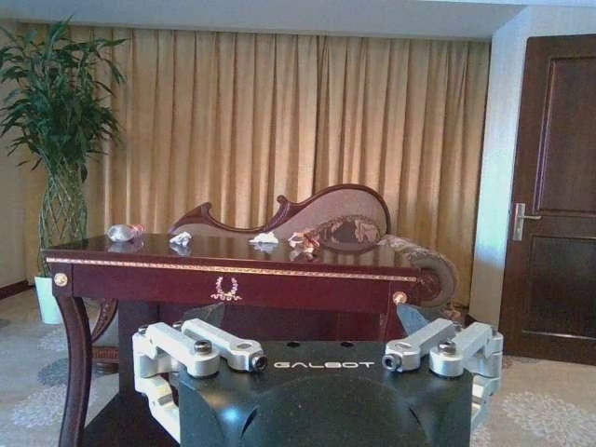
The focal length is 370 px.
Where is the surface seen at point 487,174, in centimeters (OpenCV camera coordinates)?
(145.3, -37.9, 272.0)

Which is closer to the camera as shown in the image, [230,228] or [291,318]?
[291,318]

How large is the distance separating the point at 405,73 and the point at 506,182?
4.469 feet

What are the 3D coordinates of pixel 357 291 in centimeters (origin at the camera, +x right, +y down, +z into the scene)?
(19.7, 20.5, 113.4)

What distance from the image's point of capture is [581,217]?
2.237 m

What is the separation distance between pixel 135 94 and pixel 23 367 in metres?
2.292

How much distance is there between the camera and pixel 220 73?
3180mm

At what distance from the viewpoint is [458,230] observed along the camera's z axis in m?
3.307

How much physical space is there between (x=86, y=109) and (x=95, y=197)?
3.290 feet

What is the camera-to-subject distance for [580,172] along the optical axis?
2.223 metres

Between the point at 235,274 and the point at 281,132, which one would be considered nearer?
the point at 235,274

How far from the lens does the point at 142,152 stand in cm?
325.7

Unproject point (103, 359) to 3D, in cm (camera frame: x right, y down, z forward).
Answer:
(-101.1, 71.9, 192.4)

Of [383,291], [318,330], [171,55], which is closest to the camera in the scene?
[383,291]

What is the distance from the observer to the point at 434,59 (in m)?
3.168

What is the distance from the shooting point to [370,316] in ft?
5.137

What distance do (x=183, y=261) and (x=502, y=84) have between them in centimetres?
258.7

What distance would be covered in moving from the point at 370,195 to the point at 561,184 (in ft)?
3.904

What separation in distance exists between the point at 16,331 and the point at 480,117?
3983 millimetres

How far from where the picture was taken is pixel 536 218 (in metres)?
2.290

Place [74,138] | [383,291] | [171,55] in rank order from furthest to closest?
[171,55] → [74,138] → [383,291]

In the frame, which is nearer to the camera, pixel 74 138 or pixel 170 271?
pixel 170 271

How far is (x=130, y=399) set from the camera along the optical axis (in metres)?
1.559
